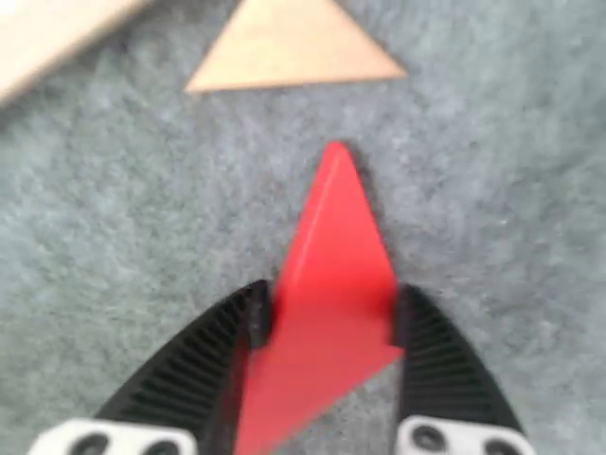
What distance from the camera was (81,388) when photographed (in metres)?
0.137

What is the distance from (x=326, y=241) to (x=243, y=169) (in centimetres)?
2.8

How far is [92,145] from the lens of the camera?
105 millimetres

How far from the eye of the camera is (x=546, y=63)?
10.2 centimetres

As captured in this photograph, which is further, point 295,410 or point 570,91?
point 295,410

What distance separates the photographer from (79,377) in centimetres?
13.5

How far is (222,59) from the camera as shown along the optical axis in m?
0.092

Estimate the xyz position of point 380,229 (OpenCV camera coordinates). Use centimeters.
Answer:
(1.9, 0.1, 12.0)

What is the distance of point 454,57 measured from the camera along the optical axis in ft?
0.330

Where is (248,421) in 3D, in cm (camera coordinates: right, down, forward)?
(-2.0, 6.1, 13.4)

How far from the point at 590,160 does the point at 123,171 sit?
0.401 feet

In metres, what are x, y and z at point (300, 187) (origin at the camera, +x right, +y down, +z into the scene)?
(-0.003, -0.011, 0.113)

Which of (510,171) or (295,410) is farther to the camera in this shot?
(295,410)

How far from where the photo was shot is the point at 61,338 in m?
0.129

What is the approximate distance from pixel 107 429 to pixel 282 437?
0.261 ft

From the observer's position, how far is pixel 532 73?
10.3 cm

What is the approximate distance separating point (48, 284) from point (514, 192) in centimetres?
13.2

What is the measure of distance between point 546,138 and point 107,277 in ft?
0.409

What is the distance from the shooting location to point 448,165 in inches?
4.44

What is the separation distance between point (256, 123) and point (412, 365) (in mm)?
67
